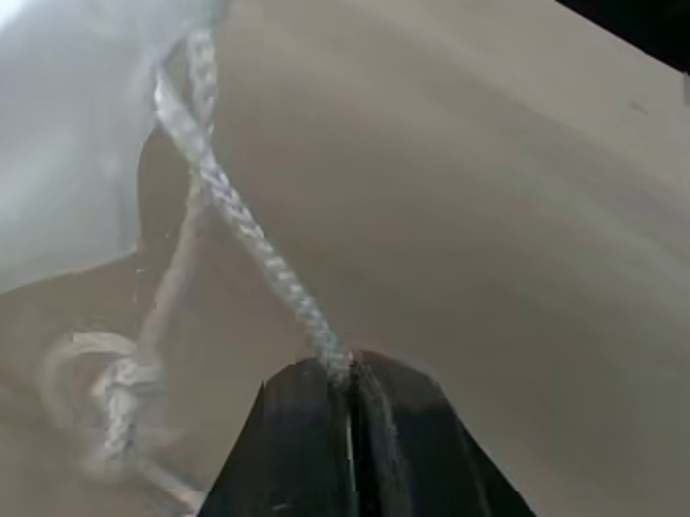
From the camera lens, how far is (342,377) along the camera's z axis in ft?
0.278

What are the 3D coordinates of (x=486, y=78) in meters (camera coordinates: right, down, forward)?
(0.062, -0.080, 0.369)

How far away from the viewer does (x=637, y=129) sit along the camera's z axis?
420 millimetres

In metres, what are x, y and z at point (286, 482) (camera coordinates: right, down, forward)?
(-0.005, 0.019, 0.066)

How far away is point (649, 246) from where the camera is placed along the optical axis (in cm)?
31.5

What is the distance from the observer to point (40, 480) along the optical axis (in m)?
0.112

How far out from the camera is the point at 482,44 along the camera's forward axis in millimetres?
403

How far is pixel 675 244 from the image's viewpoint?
1.080 ft

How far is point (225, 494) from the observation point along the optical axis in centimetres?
6.8

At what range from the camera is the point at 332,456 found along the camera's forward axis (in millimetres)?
70

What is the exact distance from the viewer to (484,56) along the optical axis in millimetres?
392
